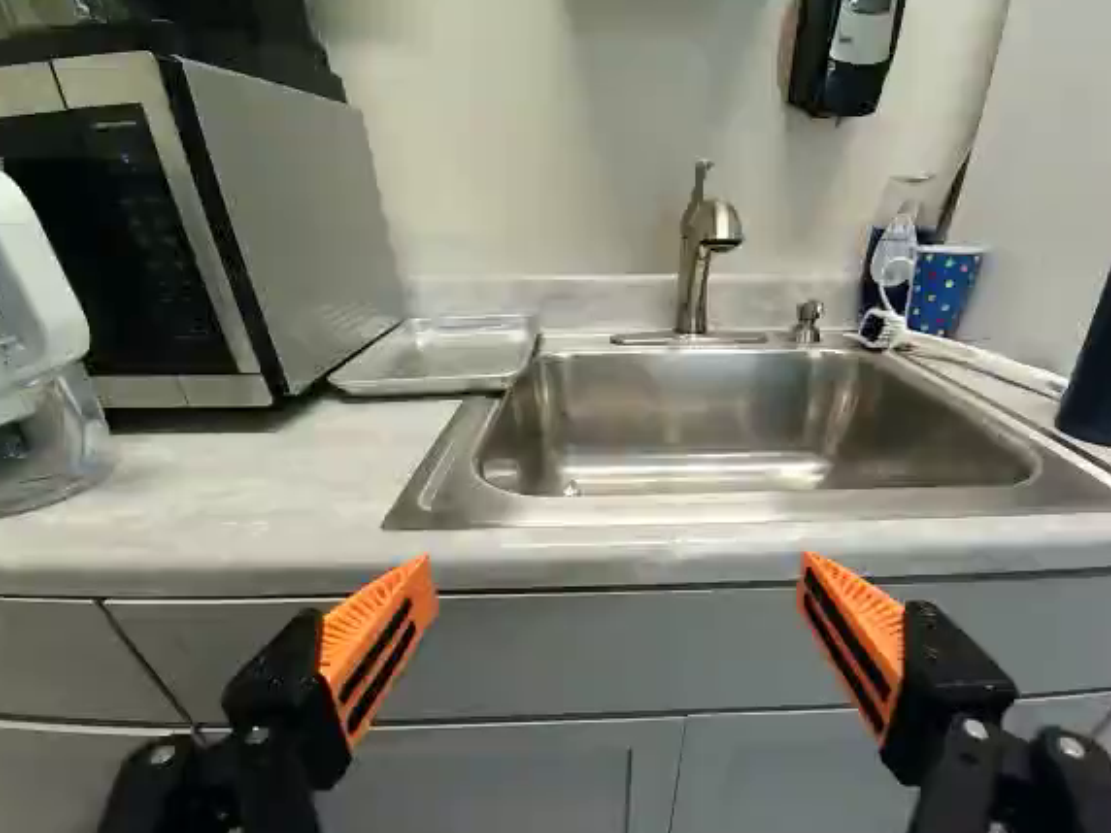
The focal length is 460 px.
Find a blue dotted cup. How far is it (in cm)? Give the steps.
Position in the image: (946, 276)
Endpoints: (935, 335), (953, 247)
Apparent size = √((953 − 935)² + (335 − 247)²) = 90 px
Real size ≈ 12.4 cm
Depth = focal length × real size / apparent size = 460 × 12.4 / 90 = 63.4 cm
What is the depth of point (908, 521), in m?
0.354
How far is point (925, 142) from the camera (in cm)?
73.5
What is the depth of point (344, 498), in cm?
38.3
